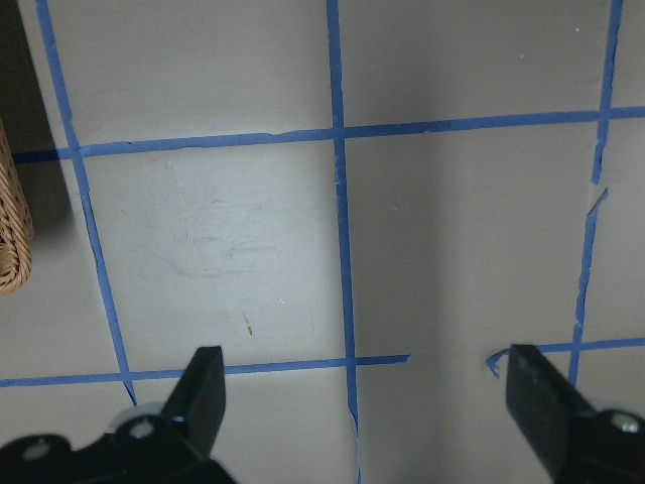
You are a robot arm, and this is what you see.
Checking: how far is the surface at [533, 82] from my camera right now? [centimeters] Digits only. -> 41.1
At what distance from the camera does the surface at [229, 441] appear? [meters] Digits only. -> 0.530
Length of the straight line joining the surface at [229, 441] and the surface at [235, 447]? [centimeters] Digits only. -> 1.1
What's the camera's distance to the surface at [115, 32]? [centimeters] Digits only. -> 39.4
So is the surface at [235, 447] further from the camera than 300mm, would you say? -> Yes
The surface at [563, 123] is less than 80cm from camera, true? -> Yes
